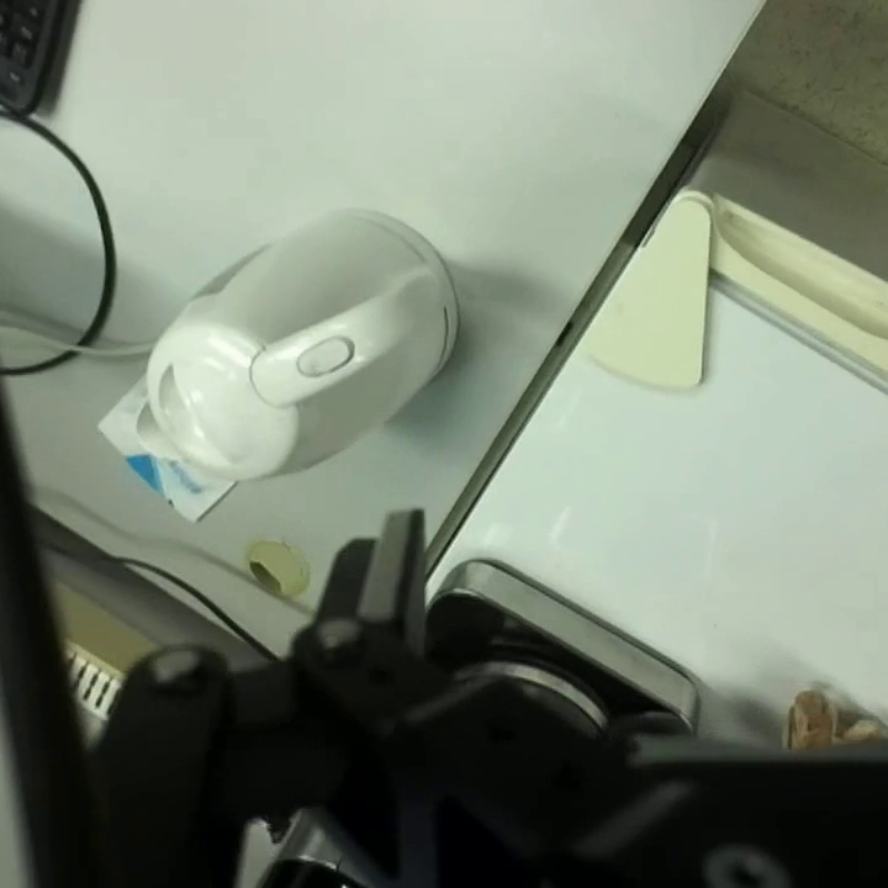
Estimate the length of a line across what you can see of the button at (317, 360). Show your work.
Actual size ≈ 4.1 cm
Edge pixels: (298, 369), (352, 345)
Size in pixels = √((352 − 298)² + (369 − 345)²) = 59 px
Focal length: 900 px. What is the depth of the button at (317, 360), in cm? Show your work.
Distance = focal length × actual size ÷ size in pixels = 900 × 4.1 ÷ 59 = 62.5 cm
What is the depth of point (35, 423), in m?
0.990
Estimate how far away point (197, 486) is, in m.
0.919
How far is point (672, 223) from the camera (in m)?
0.540
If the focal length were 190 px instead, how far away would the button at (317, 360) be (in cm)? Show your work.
Distance = focal length × actual size ÷ size in pixels = 190 × 4.1 ÷ 59 = 13.2 cm
